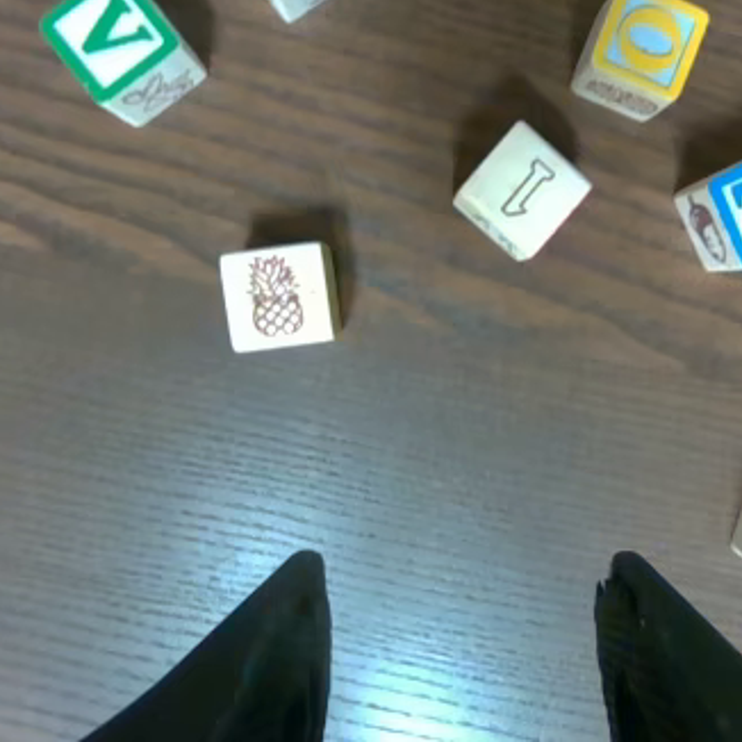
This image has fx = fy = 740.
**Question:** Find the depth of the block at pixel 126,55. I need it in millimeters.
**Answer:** 213 mm.

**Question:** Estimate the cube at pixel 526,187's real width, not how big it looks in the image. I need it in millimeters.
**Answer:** 29 mm.

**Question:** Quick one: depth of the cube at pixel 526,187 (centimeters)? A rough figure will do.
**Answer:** 22 cm.

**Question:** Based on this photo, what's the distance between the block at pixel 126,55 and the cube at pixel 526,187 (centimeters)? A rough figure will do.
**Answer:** 12 cm.

